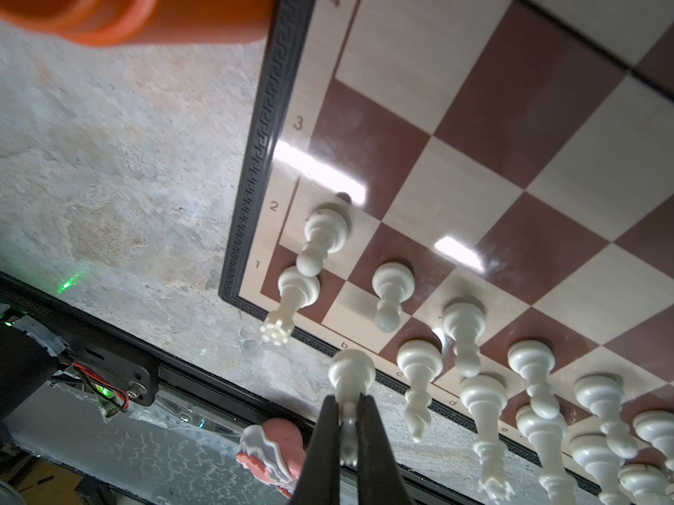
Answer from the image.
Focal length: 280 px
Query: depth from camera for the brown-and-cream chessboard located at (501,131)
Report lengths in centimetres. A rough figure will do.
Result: 7 cm
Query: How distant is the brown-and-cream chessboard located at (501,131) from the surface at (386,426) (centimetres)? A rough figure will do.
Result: 19 cm
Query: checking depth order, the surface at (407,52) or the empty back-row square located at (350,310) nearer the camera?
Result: the surface at (407,52)
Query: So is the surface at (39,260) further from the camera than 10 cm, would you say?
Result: yes
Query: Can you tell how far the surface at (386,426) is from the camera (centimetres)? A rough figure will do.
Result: 20 cm
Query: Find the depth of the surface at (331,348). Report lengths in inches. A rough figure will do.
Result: 6 in
